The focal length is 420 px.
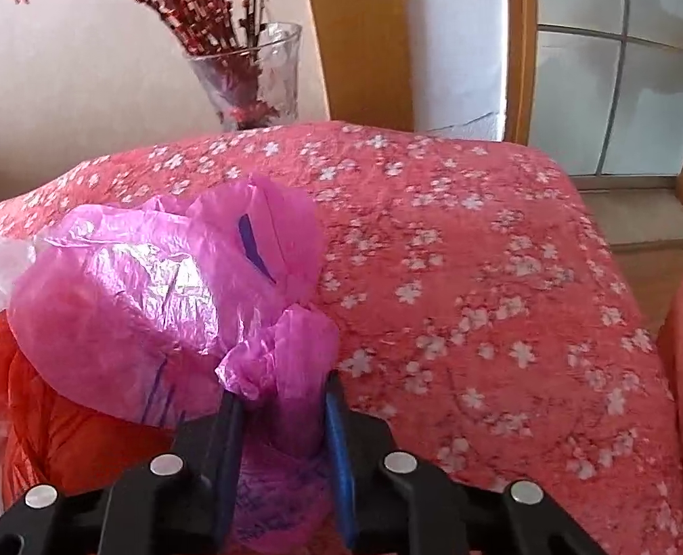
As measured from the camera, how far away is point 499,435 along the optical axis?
0.424 ft

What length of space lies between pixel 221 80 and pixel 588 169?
4.198 feet

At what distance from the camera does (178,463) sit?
0.073 metres

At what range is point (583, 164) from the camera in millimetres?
1201

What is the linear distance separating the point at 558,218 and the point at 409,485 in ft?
0.582

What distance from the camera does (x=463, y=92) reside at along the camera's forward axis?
0.739 metres

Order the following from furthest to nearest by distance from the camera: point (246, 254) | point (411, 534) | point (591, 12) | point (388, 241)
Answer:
point (591, 12), point (388, 241), point (246, 254), point (411, 534)

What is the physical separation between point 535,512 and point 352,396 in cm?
9.0

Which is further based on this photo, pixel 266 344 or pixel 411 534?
pixel 266 344

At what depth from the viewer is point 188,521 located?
63 millimetres

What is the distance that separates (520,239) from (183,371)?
156 millimetres

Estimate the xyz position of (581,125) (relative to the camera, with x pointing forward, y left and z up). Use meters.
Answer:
(1.094, -0.769, 0.467)

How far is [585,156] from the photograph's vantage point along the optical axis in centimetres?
117.6

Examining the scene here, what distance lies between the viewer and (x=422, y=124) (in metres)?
0.792

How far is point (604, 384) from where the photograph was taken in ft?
0.436

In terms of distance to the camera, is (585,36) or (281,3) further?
(585,36)

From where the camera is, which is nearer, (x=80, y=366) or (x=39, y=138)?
(x=80, y=366)

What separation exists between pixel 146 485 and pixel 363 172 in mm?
197

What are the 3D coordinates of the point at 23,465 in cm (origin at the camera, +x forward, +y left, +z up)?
(8.7, 9.1, -5.6)

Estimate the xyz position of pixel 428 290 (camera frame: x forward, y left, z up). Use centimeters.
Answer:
(17.4, -3.7, -0.5)

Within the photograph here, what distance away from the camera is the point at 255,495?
0.340ft

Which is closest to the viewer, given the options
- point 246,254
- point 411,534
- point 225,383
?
point 411,534

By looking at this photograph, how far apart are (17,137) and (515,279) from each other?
3.404ft
